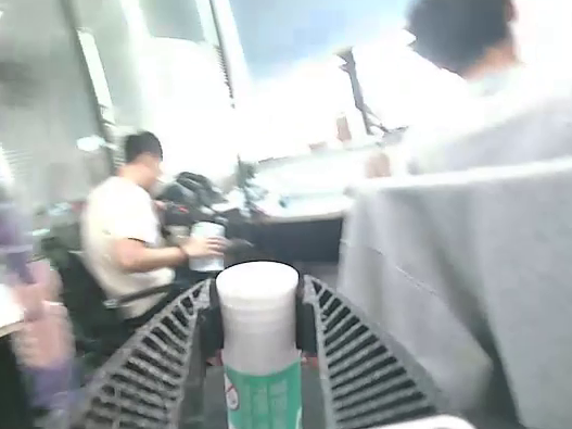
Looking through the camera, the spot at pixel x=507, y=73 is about 75 cm away.
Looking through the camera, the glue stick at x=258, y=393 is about 13 cm away.
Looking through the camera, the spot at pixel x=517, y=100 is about 69 cm away.
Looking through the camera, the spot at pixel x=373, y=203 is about 68 cm away.
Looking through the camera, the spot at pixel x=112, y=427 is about 8 cm away.
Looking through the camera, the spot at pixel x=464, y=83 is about 78 cm away.
